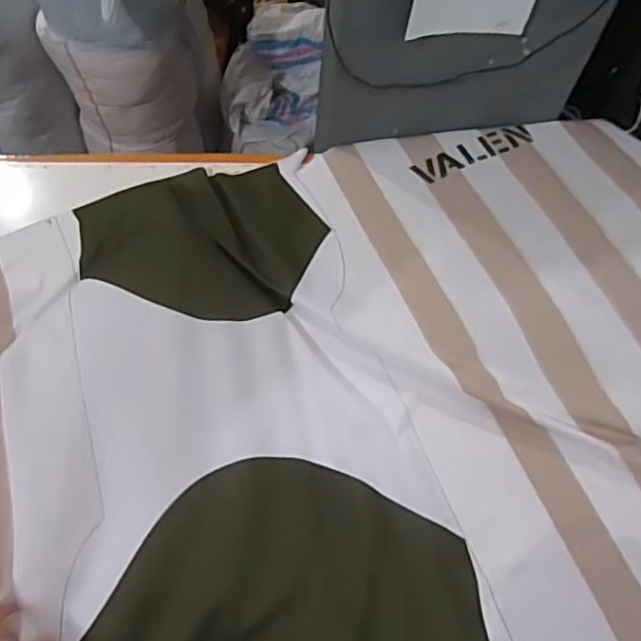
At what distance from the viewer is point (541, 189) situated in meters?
0.86

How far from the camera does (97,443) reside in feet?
2.15

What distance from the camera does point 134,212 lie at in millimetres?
860

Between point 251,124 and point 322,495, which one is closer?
point 322,495

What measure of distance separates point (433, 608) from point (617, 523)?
0.717 feet

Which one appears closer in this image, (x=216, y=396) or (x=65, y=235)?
(x=216, y=396)

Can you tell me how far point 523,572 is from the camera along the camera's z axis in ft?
2.34

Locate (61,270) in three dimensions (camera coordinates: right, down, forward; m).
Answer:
(-0.366, -0.071, 0.822)

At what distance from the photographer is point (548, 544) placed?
72.1cm

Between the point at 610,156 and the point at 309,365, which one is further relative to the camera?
the point at 610,156

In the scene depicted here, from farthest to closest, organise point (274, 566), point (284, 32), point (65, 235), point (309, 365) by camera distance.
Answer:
point (284, 32) > point (65, 235) > point (309, 365) > point (274, 566)

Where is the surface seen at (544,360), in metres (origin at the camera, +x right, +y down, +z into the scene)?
(0.260, 0.044, 0.799)

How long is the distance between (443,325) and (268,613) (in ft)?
1.26

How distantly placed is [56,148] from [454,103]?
105.1 centimetres

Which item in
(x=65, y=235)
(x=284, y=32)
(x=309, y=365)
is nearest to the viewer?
(x=309, y=365)

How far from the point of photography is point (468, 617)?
2.202 ft

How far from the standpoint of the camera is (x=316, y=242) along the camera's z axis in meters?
0.85

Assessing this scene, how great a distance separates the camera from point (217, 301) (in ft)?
2.63

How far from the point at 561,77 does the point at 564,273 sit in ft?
0.87

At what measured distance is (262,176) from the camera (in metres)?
0.91

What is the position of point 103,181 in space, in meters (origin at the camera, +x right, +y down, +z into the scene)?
(-0.346, -0.220, 0.926)

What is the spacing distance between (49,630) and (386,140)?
29.44 inches

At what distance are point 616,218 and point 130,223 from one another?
639 millimetres
